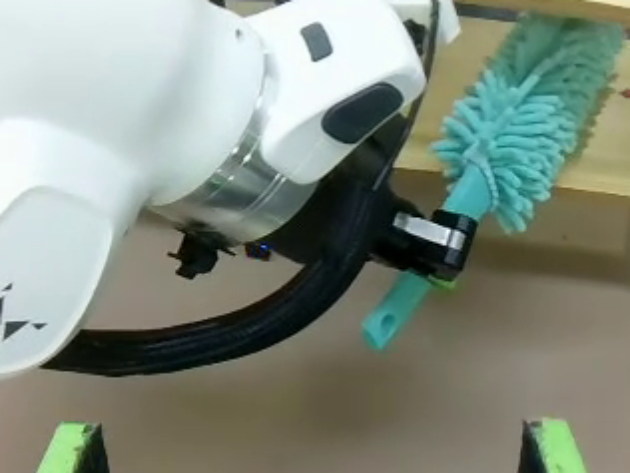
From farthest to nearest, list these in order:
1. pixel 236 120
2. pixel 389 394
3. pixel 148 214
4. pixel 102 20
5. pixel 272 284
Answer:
pixel 148 214 > pixel 272 284 > pixel 389 394 > pixel 236 120 > pixel 102 20

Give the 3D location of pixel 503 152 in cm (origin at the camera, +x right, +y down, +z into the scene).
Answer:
(12.6, -5.6, 46.9)

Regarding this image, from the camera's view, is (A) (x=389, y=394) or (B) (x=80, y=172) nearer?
(B) (x=80, y=172)

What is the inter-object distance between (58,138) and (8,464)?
0.510 meters

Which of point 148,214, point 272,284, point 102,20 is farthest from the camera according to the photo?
point 148,214

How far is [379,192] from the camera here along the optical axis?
0.316m

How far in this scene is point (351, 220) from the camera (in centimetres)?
30.7

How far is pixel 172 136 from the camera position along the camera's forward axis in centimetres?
23.3

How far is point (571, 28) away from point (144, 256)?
0.462 m

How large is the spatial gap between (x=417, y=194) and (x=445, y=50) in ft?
0.550

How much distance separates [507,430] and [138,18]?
51.4 centimetres

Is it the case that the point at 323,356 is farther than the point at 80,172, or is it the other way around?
the point at 323,356

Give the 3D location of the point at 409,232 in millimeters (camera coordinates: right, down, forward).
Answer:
(47, -2, 354)

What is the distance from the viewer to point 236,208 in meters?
0.278

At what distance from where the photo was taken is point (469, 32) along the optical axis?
64.8 cm

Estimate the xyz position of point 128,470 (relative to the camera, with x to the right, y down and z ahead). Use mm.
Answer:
(-165, 207, 601)

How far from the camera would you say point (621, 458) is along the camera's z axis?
58.2cm

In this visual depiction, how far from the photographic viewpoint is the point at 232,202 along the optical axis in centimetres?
27.4

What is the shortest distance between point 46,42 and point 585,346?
58.1cm

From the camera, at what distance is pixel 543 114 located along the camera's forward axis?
48.3cm

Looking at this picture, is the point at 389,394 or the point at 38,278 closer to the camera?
the point at 38,278

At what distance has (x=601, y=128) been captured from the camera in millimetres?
577

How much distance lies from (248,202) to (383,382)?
1.302ft
